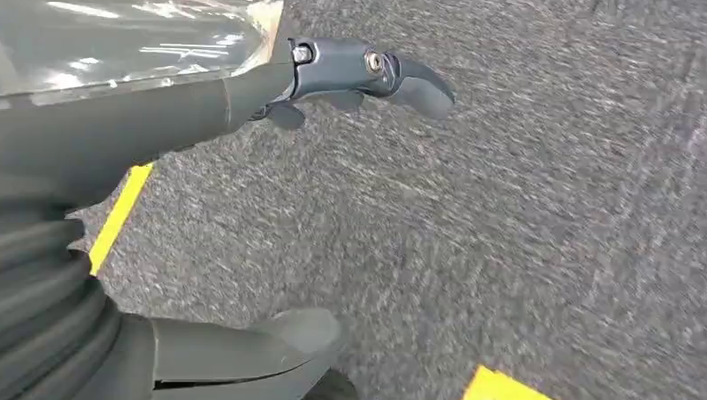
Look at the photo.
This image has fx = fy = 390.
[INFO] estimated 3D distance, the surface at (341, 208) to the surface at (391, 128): 5.2 inches
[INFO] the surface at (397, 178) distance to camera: 20.5 inches
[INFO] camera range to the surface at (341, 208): 20.8 inches
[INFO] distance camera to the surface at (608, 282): 17.7 inches
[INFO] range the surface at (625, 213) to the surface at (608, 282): 3.4 inches
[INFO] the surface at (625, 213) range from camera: 18.1 inches
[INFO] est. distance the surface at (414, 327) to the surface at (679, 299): 11.7 inches
